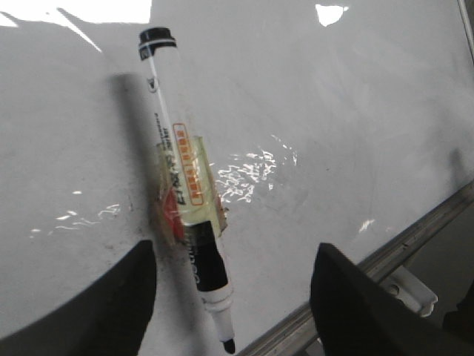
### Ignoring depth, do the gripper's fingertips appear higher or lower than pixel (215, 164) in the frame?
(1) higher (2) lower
2

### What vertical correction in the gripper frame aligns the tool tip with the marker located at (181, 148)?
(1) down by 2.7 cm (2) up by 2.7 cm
2

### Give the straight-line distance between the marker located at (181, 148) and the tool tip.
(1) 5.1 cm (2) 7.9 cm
1

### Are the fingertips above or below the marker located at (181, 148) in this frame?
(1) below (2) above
1

